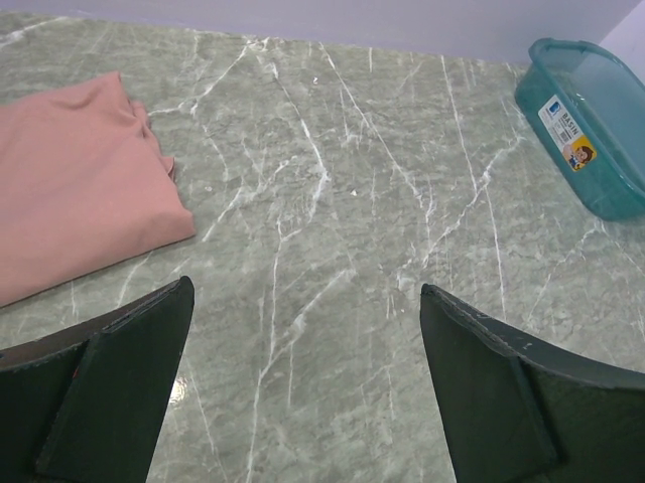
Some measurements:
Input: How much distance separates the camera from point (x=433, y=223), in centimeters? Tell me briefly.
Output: Point (x=433, y=223) sits 51.8 centimeters from the camera.
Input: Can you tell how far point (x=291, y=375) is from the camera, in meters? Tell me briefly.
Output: The z-distance from the camera to point (x=291, y=375) is 0.374 meters.
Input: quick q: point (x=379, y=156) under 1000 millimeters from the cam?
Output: yes
